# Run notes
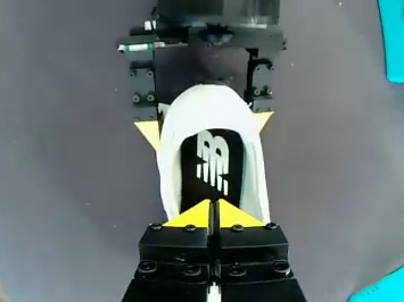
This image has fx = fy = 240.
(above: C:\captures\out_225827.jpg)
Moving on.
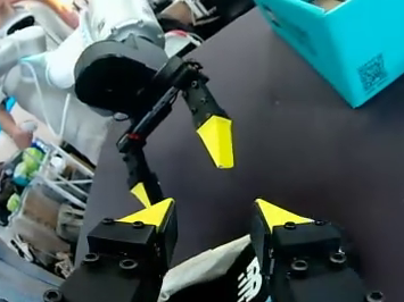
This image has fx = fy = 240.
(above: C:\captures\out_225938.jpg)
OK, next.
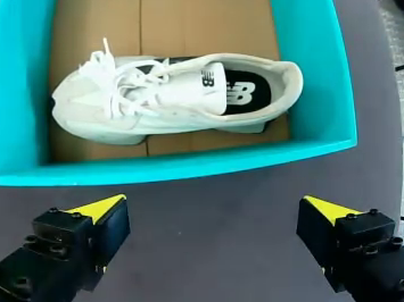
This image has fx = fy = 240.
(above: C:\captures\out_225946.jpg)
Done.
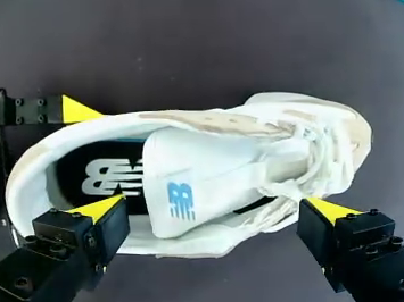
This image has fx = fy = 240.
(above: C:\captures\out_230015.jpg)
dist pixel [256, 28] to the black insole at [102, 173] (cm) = 19.6
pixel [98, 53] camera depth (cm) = 19.6
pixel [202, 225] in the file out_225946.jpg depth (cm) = 33.9
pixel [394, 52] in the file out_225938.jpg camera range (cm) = 20.3
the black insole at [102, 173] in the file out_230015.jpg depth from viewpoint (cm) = 16.8
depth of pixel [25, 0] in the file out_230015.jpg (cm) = 17.4
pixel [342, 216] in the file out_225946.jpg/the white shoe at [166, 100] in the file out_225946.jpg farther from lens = white shoe at [166, 100] in the file out_225946.jpg
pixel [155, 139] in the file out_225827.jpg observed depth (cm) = 20.2
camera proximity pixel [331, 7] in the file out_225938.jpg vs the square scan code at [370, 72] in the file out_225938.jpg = square scan code at [370, 72] in the file out_225938.jpg
